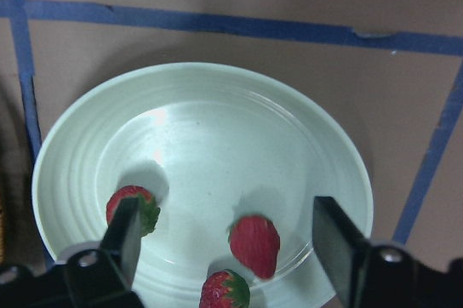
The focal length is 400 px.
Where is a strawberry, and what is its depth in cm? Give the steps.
Position in the image: (224, 292)
Opposite edges: (202, 290), (249, 300)
Size in pixels = √((249 - 202)² + (300 - 290)²) = 48 px
Real size ≈ 3.1 cm
Depth = focal length · real size / size in pixels = 400 · 3.1 / 48 = 25.8 cm
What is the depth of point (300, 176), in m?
0.229
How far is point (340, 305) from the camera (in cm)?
28.9
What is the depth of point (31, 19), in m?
0.211
